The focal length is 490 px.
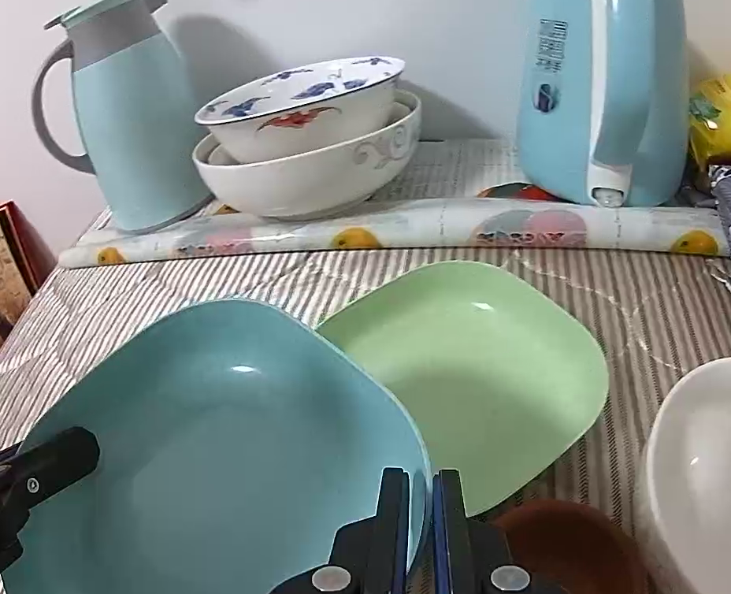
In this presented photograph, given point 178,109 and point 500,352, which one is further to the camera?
point 178,109

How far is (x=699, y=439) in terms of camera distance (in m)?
0.168

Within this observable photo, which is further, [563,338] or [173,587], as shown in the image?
[563,338]

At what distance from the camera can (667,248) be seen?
0.294m

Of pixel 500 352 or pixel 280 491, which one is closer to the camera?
pixel 280 491

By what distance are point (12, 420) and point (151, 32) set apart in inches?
14.13

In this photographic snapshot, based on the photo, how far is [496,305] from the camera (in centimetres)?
27.9

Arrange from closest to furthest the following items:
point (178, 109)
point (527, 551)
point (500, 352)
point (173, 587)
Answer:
point (173, 587)
point (527, 551)
point (500, 352)
point (178, 109)

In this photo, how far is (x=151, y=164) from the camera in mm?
423

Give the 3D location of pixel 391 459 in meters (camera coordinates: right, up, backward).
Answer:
(0.007, -0.048, -0.137)

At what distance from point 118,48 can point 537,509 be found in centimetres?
47.0

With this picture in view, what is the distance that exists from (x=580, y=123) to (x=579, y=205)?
6.0cm

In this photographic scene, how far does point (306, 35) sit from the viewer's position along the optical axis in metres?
0.446

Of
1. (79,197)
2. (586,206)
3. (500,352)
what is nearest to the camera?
(500,352)

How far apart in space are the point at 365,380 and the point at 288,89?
1.308 feet

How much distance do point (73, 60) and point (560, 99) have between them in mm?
425

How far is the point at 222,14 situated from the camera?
1.442 feet

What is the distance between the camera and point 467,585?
0.231 feet

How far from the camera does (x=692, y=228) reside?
0.282m

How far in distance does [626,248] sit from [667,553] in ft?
0.784

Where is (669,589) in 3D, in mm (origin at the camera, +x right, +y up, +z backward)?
(105, -100, -121)

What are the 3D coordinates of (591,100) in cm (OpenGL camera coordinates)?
(15.0, 14.1, -29.0)

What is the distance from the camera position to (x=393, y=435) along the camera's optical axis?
135 millimetres
